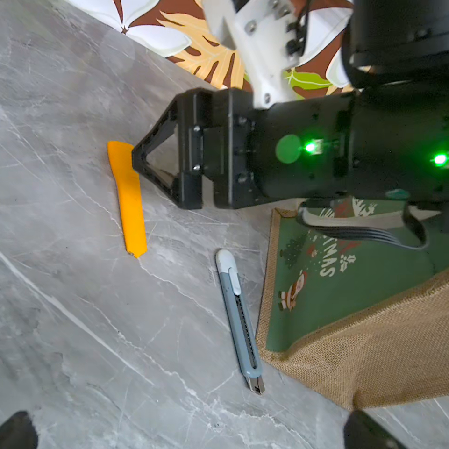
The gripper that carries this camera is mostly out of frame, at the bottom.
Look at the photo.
Right or left: which way to slide the gripper toward the pouch? Reply in plain English.
From the hand's current position, the pouch is to the right.
Should the TCP slide left or right to align with the grey-blue sliding cutter? Reply in plain English.
The grey-blue sliding cutter is positioned to the gripper's right.
Depth estimate for the grey-blue sliding cutter, please. Roughly is fine. Reply in plain English.
The grey-blue sliding cutter has a depth from the camera of 37 cm.
how far do the fingers have to go forward to get to the pouch
Roughly is fine. Reply in plain English.
Along the tool axis, the pouch sits beyond the tool tip by 19 cm.
